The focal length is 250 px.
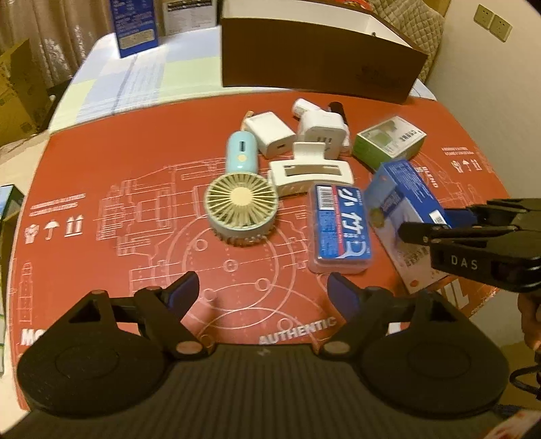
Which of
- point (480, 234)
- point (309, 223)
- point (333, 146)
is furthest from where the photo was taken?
point (333, 146)

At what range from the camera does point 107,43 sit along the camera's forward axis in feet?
1.47

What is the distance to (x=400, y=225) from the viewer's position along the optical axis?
19.5 centimetres

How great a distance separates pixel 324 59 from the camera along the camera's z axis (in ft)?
1.05

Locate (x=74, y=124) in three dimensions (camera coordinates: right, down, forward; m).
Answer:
(-0.301, -0.144, 0.299)

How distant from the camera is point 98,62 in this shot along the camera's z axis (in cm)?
39.6

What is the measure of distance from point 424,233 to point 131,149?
1.078 feet

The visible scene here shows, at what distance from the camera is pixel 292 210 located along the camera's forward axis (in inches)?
10.09

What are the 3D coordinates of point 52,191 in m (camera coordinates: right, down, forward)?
(-0.271, -0.029, 0.238)

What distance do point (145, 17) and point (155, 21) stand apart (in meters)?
0.03

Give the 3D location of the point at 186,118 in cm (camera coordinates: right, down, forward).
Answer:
(-10.5, -13.2, 31.6)

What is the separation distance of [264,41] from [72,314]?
363mm

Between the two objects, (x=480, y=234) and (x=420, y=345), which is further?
(x=480, y=234)

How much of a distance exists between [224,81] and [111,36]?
47.8 centimetres

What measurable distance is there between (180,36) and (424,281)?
2.133 ft

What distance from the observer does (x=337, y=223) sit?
0.22 metres

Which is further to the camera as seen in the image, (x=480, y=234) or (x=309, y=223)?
(x=309, y=223)

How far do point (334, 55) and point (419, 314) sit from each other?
37.0 cm

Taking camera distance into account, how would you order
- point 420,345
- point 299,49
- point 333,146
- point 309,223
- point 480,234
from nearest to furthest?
point 420,345 < point 480,234 < point 309,223 < point 333,146 < point 299,49

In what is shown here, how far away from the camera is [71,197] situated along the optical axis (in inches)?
9.36

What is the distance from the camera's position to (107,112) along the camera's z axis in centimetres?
31.4

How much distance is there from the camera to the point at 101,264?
205mm

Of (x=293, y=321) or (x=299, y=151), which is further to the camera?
(x=299, y=151)
